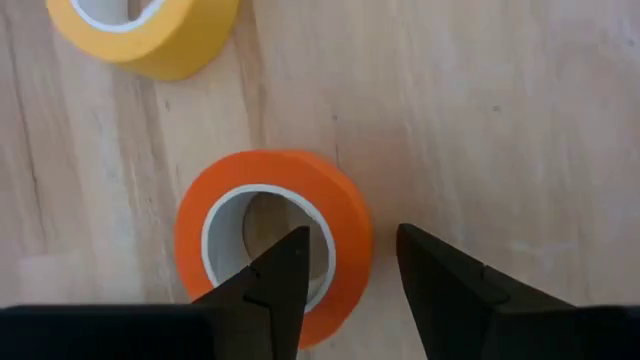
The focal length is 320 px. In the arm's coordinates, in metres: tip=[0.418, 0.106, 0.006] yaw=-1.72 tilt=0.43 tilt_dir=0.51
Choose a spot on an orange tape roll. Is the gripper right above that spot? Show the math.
Orange tape roll: at (292, 174)
Spot straight below the gripper: (352, 236)
Gap right in the image: about -0.014 m
Gap up in the image: about 0.021 m
Image right, in the arm's axes = (cos(yaw), sin(yaw)) = (cos(-1.72), sin(-1.72)) = (-0.149, -0.989)
Image up, in the arm's axes = (-sin(yaw), cos(yaw)) = (0.989, -0.149)
Move = gap right * image right + gap up * image up = -0.014 * (-0.149, -0.989) + 0.021 * (0.989, -0.149) = (0.023, 0.011) m
New position = tip + move = (0.418, 0.106) + (0.023, 0.011) = (0.441, 0.117) m
Distance to move = sqrt(0.023^2 + 0.011^2) = 0.025 m
Lined up (within 0.02 m)? 0.025 >= 0.02, so no
